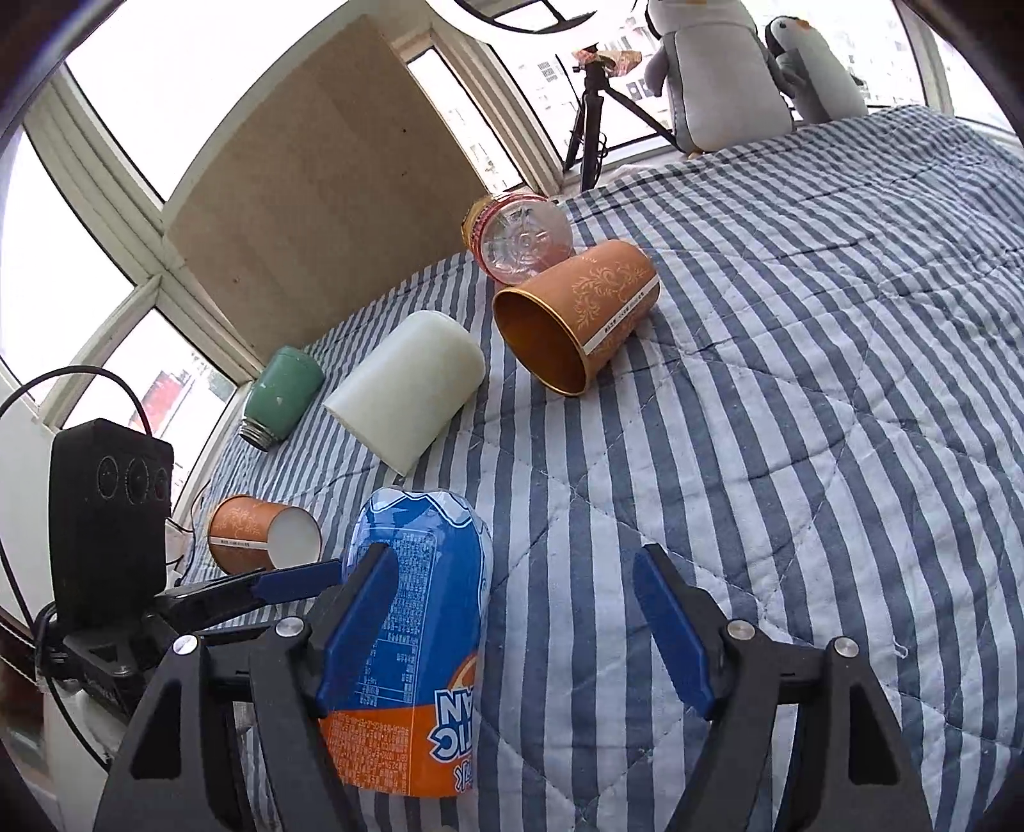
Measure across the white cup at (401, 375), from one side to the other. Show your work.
True span ≈ 6.8 cm
Opposite edges: (372, 350), (451, 420)
Span in the image = √((451 - 372)² + (420 - 350)²) = 106 px
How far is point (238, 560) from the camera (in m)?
0.226
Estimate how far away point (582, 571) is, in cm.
15.9
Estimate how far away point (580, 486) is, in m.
0.187
